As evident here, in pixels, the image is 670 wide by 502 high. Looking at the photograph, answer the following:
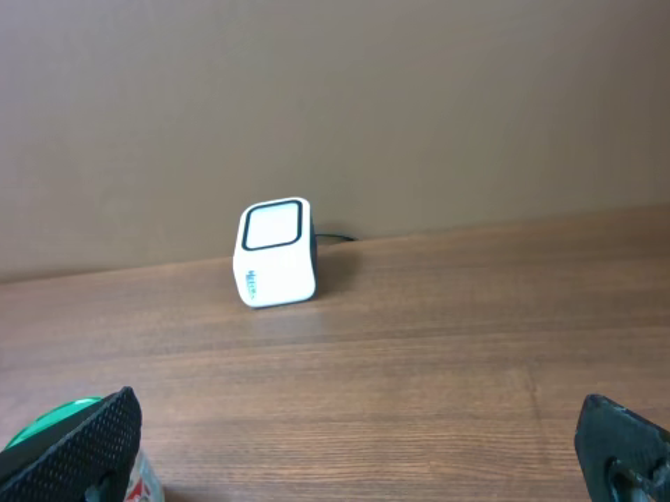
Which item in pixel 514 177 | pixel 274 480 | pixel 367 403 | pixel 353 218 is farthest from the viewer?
pixel 353 218

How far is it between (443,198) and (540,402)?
0.34m

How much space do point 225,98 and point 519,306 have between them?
0.43 meters

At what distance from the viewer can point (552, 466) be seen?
273 millimetres

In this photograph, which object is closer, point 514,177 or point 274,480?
point 274,480

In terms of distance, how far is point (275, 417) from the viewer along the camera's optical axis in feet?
1.19

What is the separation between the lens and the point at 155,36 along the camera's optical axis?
0.56m

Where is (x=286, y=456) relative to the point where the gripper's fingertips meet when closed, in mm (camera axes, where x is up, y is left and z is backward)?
(-113, 39, -231)

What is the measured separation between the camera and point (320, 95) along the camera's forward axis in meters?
0.57

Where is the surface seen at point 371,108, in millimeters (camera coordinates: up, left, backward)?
(179, -47, -563)

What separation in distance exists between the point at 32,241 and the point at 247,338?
480 mm

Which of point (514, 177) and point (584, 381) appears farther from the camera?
point (514, 177)

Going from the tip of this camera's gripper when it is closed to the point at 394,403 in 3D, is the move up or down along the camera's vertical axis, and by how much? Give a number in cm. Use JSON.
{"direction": "down", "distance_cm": 8.4}

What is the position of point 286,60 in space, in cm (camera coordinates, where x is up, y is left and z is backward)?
(23.2, 5.8, -55.3)

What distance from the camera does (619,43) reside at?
487 mm

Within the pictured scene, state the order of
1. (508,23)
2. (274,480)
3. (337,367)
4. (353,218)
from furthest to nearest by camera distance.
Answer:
(353,218) > (508,23) > (337,367) > (274,480)

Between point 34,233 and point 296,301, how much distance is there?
19.06 inches

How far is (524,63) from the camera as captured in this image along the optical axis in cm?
51.3

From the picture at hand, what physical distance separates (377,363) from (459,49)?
370 mm

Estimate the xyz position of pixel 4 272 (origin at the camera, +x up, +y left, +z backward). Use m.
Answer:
(-0.036, 0.549, -0.777)

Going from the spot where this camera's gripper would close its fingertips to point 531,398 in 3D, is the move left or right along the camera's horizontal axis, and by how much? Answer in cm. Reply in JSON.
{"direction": "right", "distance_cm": 13.9}

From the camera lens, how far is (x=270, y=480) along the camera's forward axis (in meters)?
0.31

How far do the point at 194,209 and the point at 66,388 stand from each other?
0.29m

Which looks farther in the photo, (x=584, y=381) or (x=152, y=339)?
(x=152, y=339)

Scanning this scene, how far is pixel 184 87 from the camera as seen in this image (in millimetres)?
589

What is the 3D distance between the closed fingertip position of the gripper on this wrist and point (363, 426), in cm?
26.0

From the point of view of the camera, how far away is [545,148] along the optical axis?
55.2 centimetres
